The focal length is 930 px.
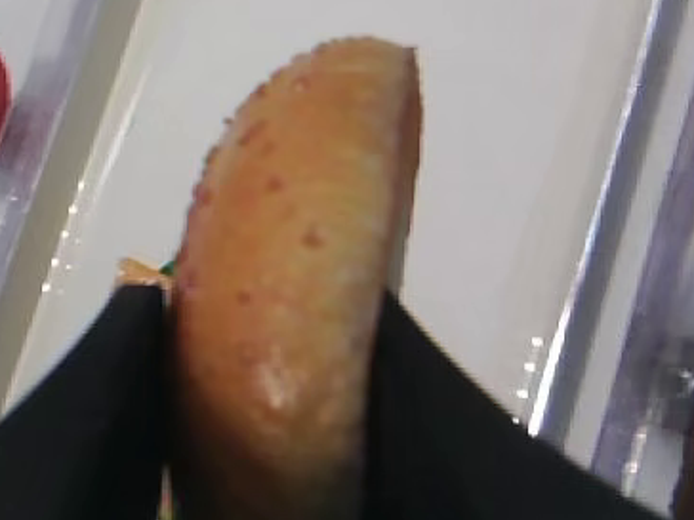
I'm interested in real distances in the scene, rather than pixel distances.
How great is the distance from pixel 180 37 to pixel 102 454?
400 mm

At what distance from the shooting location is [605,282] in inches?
15.11

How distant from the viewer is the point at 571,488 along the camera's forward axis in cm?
7.7

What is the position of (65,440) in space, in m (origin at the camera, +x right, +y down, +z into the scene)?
(-0.024, 0.016, 0.081)

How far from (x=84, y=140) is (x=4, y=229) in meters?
0.066

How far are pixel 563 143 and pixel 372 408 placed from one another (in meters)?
0.309

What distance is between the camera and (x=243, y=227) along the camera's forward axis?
103mm

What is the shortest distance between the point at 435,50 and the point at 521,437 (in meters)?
0.344

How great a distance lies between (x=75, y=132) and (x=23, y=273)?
0.243ft

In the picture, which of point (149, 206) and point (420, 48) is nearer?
point (420, 48)

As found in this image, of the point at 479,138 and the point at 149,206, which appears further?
the point at 149,206

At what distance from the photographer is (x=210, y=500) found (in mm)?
105

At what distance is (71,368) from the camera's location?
0.308 feet

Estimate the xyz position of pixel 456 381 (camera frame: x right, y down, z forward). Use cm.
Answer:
(1.1, 1.2, 9.5)

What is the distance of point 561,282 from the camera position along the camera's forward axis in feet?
1.260

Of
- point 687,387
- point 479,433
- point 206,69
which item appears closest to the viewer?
point 479,433

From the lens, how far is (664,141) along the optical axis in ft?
1.249

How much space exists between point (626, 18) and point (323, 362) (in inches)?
13.00

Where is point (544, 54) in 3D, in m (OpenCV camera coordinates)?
(0.083, -0.087, 0.396)

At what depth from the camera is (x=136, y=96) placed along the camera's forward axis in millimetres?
457

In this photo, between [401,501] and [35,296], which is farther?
[35,296]

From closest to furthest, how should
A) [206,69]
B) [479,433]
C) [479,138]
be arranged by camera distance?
1. [479,433]
2. [479,138]
3. [206,69]

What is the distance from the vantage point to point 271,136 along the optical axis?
0.107 meters
